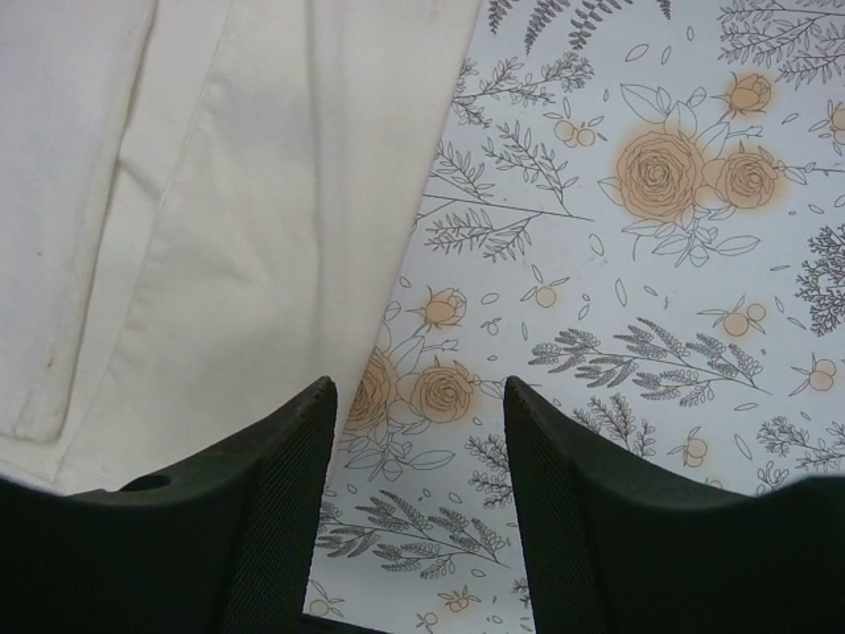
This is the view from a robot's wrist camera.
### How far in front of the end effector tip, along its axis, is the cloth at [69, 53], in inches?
Approx. 6.6 in.

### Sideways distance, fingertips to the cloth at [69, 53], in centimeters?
16.4 cm to the left.

